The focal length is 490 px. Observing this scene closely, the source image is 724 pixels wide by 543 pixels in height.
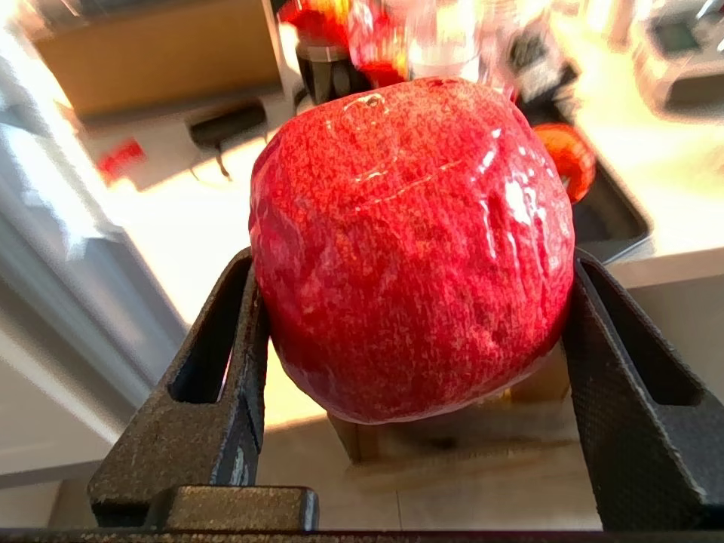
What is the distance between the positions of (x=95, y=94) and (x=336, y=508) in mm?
931

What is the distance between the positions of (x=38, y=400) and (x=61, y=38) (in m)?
0.475

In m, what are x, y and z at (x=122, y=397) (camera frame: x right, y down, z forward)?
(-0.153, 0.080, 0.309)

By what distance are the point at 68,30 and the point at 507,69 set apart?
508 millimetres

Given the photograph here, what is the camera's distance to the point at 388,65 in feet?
1.610

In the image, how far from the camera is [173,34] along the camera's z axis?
597 mm

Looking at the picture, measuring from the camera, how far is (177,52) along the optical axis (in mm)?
616

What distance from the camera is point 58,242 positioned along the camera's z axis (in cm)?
25.5

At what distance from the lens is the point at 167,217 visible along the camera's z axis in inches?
22.02

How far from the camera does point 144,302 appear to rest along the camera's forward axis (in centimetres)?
32.6

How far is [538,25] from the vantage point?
0.518m

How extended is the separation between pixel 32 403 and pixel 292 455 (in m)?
0.957

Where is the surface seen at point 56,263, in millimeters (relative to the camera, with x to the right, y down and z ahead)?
(-158, -4, 252)

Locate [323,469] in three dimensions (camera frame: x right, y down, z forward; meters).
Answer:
(-0.093, 0.467, 1.145)

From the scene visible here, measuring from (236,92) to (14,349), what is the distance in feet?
1.670

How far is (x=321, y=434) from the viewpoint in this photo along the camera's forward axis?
1.199 m

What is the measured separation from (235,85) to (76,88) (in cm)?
19.7

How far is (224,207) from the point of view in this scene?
0.568 metres
